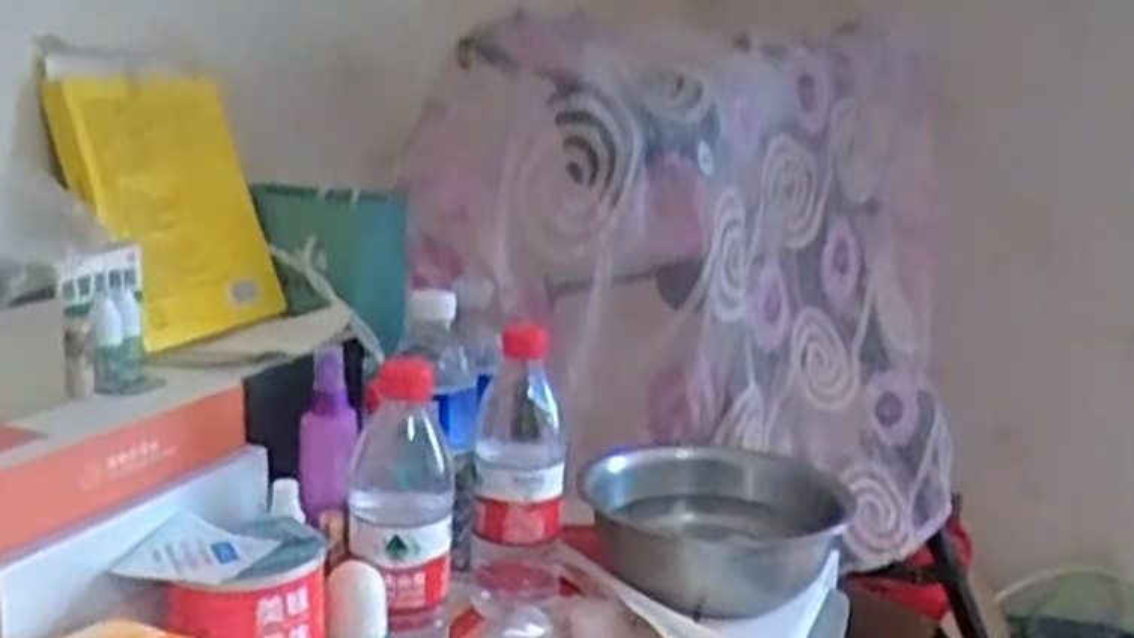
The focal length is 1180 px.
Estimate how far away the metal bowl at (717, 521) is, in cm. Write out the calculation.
Opposite edges: (580, 496), (854, 496)
True size: about 20.8 cm
Size in pixels = 854 - 580 = 274 px
Distance = focal length * true size / size in pixels = 1180 * 20.8 / 274 = 89.6 cm
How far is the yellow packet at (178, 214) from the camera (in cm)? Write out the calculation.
Opposite edges: (117, 76), (203, 339)
True size: about 18.6 cm
Size in pixels = sqrt((203 - 117)^2 + (339 - 76)^2) = 277 px
Distance = focal length * true size / size in pixels = 1180 * 18.6 / 277 = 79.2 cm
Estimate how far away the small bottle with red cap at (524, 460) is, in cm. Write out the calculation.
Opposite edges: (523, 321), (513, 597)
True size: about 19.2 cm
Size in pixels = sqrt((523 - 513)^2 + (597 - 321)^2) = 276 px
Distance = focal length * true size / size in pixels = 1180 * 19.2 / 276 = 82.1 cm
